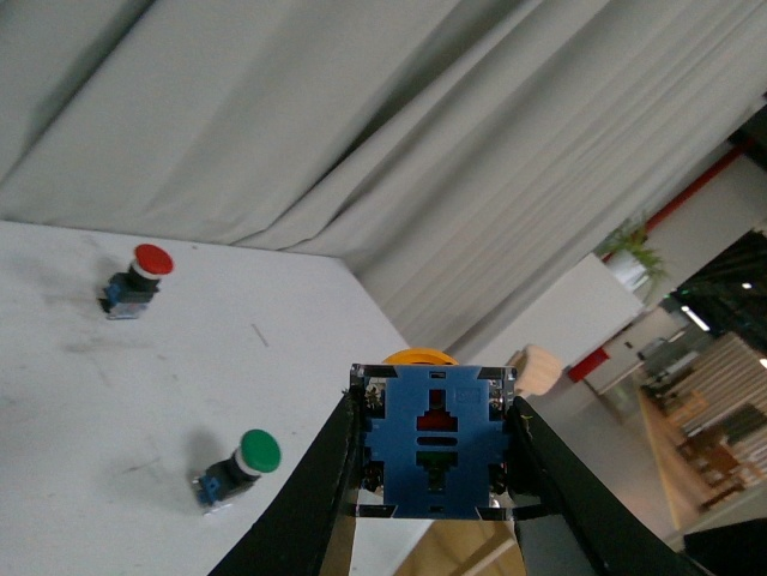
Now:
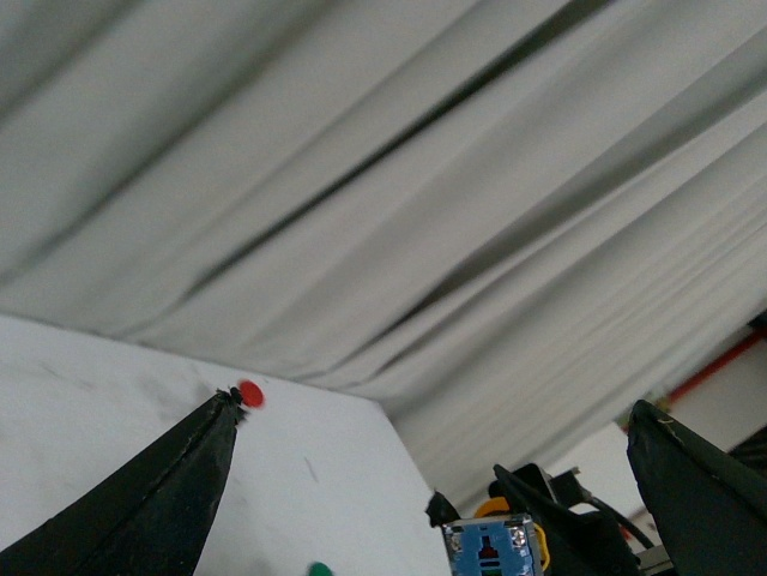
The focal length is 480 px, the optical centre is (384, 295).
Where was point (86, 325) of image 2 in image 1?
out of view
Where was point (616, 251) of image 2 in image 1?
[589, 46]
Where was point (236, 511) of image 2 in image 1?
[164, 389]
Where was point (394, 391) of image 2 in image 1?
[354, 244]
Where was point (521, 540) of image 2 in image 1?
moved
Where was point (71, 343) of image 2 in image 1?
out of view
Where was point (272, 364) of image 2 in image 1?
[196, 227]
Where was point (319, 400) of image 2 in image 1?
[266, 262]
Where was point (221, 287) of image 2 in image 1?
[74, 127]
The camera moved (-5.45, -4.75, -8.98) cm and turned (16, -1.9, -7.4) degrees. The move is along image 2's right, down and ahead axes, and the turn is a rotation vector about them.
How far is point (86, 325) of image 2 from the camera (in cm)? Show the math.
Same point in image 1: out of view, so can't triangulate
Depth ≈ 49.1 cm
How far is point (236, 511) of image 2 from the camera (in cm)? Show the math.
Same point in image 1: (164, 389)
Lens distortion: small
With the camera's turn undone = (164, 389) rotated by (-16, 1.9, 7.4) degrees = (144, 505)
Parallax in x = 144 - 236 = -92 px
Pixels from centre = 144 - 384 = -240 px
Depth = (focal length × move right - pixels from centre × move ahead) / parallax = (480 × (-5.45) - (-240) × (-8.98)) / (-92) = (-2616 - 2155.2) / (-92) = -4771.2 / (-92) = 51.9 cm
